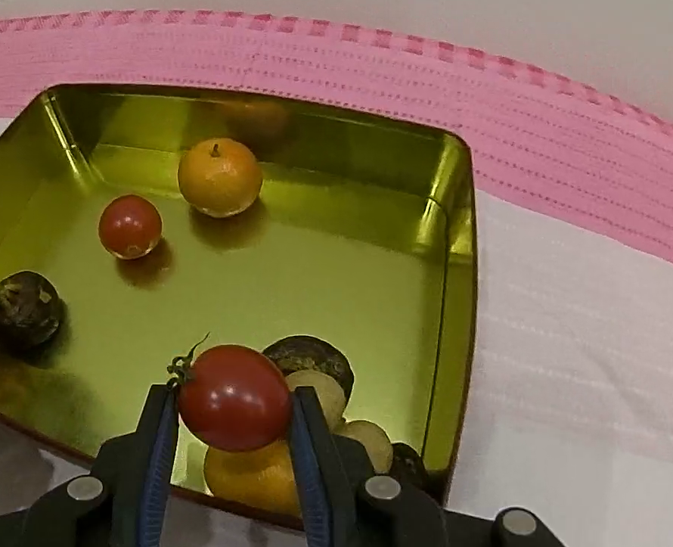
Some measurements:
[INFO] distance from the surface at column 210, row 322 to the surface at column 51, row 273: 3.6 inches
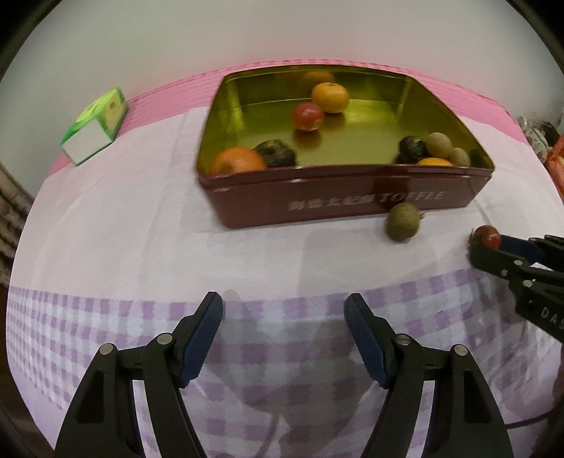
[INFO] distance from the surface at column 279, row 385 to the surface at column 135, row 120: 15.8 inches
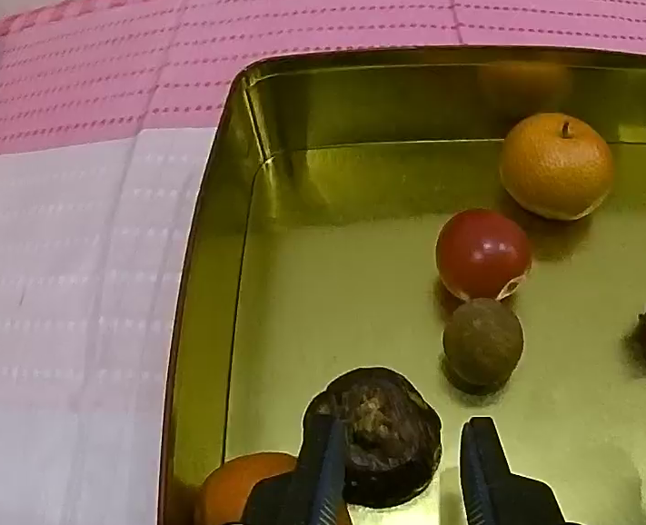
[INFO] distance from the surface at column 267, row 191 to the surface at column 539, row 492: 6.3 inches
